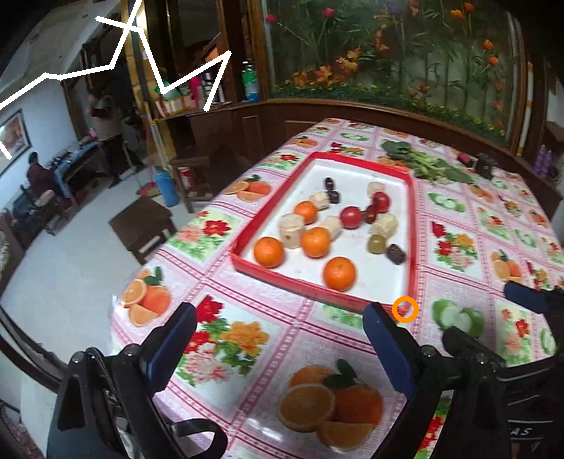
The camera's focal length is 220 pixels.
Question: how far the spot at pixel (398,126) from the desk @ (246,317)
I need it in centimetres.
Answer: approximately 135.1 cm

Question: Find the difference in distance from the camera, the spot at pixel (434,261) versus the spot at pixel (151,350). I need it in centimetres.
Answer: approximately 16.8 cm

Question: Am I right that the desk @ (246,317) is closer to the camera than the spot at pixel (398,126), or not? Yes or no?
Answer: yes

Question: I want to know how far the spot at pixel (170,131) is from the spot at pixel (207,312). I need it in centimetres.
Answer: approximately 205.1 cm

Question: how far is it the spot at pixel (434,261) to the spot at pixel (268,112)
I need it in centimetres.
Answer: approximately 145.1 cm

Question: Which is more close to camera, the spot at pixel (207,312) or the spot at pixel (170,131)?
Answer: the spot at pixel (207,312)

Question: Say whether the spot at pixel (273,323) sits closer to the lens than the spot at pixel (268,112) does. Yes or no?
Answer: yes

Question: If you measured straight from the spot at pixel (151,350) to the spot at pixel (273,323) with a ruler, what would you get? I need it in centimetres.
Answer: approximately 14.8 cm

